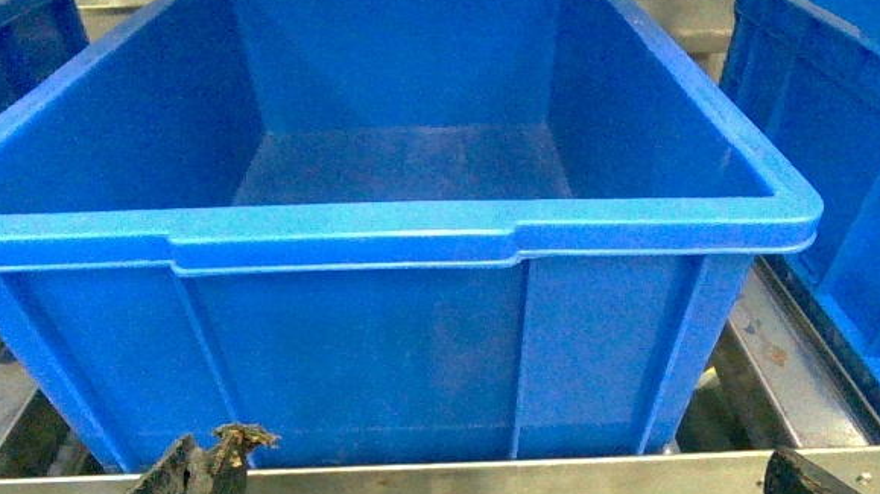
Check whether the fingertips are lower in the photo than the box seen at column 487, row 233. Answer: yes
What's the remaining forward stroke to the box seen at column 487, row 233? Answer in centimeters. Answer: 11.6 cm
